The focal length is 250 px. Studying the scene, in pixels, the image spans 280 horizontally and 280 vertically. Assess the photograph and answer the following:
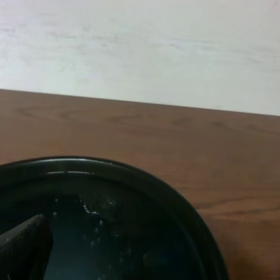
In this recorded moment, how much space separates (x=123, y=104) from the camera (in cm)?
60.5

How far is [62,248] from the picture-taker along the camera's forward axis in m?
0.273

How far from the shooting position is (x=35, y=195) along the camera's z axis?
0.338m

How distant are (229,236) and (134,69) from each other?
42.3 cm

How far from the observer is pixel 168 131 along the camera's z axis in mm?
504

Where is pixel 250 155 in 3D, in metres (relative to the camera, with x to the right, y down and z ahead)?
(0.201, 0.027, 0.437)

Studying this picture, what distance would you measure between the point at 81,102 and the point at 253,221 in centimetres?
45.2

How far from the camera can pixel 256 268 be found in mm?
254

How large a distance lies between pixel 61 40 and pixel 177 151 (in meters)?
0.365

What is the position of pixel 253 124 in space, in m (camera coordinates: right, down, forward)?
(0.257, -0.034, 0.543)

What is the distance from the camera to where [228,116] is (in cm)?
57.3

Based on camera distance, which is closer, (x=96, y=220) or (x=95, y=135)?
(x=96, y=220)

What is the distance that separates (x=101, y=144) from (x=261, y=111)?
0.400 metres

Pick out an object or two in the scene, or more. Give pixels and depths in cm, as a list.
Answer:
- tray (155, 183): 34.0 cm

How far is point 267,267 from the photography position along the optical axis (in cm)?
25.4

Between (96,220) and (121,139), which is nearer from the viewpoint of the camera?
(96,220)

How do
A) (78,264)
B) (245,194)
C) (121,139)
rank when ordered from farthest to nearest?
1. (121,139)
2. (245,194)
3. (78,264)

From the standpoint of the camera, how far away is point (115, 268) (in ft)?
0.833
